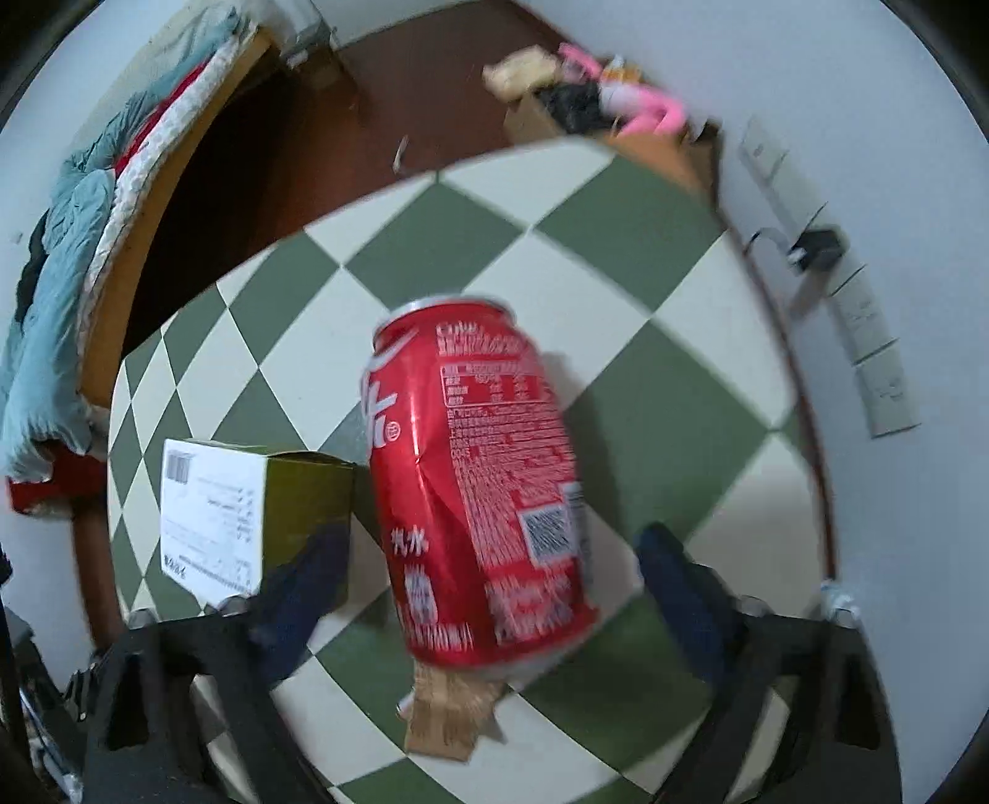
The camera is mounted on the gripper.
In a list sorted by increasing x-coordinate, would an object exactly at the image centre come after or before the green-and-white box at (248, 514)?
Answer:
after
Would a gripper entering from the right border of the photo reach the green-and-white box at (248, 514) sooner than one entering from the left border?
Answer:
no
